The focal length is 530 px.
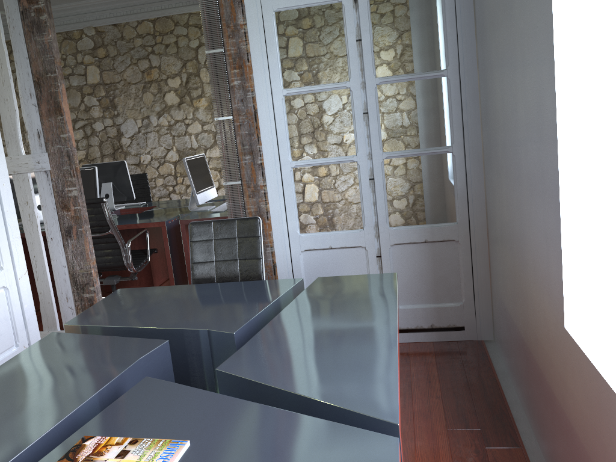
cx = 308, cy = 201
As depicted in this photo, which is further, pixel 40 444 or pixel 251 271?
pixel 251 271

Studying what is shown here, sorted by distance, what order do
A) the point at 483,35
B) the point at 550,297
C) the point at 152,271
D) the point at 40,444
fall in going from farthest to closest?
the point at 152,271 → the point at 483,35 → the point at 550,297 → the point at 40,444

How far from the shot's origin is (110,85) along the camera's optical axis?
644cm

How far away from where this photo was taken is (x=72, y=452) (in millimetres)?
1338

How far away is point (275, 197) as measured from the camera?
3269 mm

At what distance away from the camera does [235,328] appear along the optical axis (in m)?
2.06

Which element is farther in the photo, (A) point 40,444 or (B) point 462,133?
(B) point 462,133

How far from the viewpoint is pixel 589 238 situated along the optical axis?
164cm

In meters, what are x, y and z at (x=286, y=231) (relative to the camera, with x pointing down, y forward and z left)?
(0.19, 3.29, 0.14)

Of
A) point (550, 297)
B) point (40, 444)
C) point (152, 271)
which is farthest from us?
point (152, 271)

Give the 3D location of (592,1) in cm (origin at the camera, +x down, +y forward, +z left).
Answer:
(-57, 153, -82)

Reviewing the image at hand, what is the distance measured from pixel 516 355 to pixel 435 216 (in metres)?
0.91

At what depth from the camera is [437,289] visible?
3.22m

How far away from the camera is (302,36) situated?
3093mm

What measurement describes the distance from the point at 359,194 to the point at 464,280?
31.6 inches

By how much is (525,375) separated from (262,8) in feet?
7.77

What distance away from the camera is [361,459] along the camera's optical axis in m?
1.20

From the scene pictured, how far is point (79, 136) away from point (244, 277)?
457 centimetres

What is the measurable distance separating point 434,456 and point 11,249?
2700 mm

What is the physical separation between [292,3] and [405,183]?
123cm

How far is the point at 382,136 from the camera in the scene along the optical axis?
10.2 feet

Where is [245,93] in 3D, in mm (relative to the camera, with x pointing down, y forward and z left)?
(-643, 3182, 372)

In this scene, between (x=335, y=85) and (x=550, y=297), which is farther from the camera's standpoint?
(x=335, y=85)
